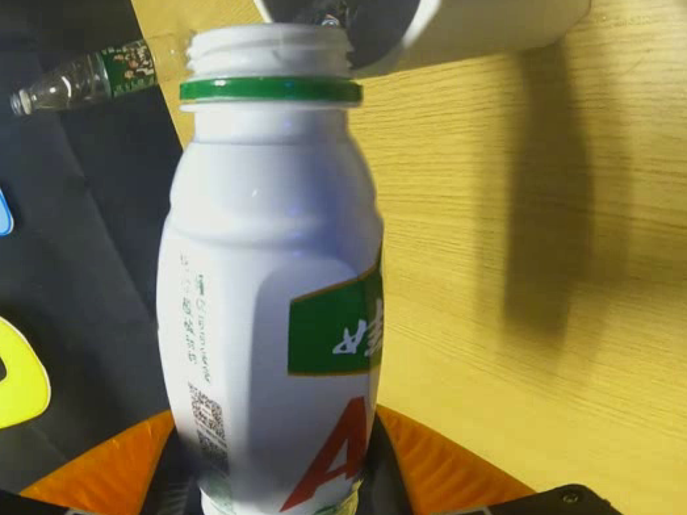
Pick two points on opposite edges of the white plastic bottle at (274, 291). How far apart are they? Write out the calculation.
True size: about 5.1 cm
Edges: (156, 291), (381, 291)
Size in the image = 381 - 156 = 225 px
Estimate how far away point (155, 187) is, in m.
0.746
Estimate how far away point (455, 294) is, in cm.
31.5
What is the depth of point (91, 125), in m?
0.693
